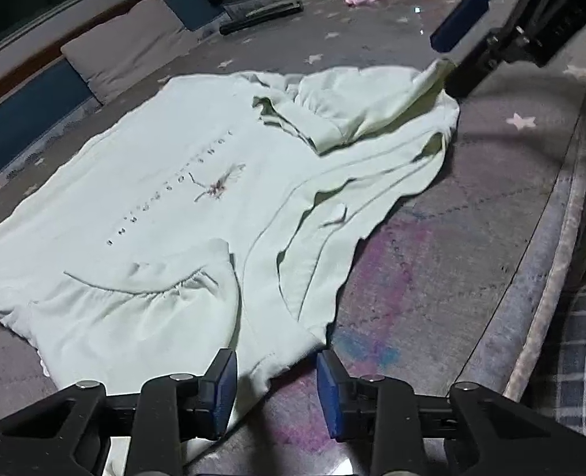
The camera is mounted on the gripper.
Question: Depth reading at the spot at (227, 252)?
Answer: Approx. 9.4 inches

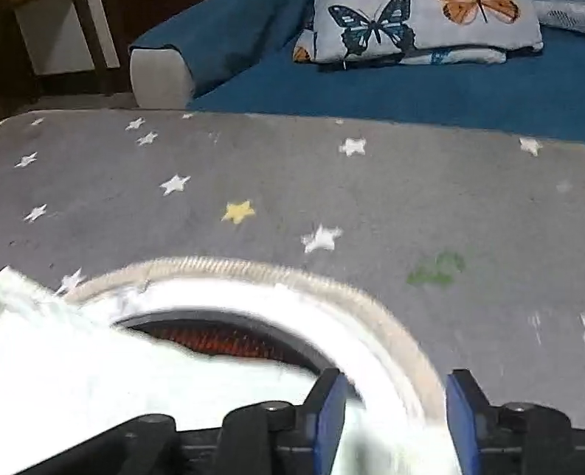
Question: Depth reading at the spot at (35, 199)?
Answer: Approx. 19.0 inches

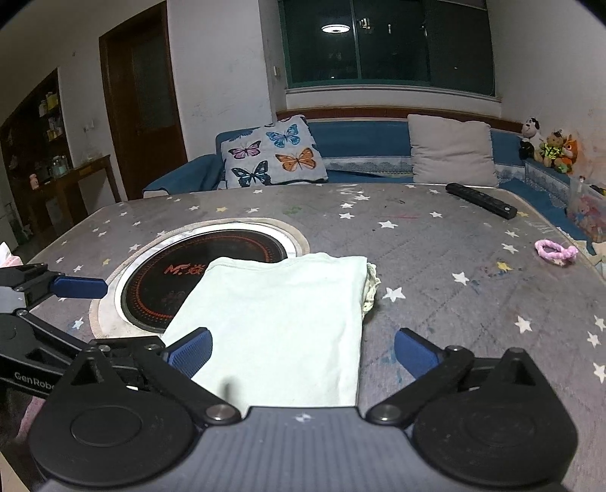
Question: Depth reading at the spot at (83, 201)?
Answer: Approx. 100.9 inches

